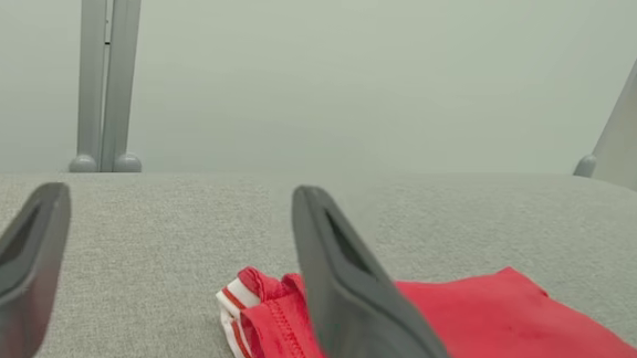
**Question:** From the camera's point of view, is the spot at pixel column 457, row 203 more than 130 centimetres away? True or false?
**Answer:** False

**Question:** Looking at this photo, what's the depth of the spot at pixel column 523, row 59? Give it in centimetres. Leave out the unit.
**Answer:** 104.8

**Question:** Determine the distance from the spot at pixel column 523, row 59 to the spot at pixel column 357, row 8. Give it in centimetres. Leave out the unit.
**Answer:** 35.2

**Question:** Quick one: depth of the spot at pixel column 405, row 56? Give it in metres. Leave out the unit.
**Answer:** 0.929

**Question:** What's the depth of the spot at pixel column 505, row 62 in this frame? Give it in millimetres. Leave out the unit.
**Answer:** 1032

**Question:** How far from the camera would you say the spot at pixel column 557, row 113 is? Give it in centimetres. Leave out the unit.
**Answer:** 115.5

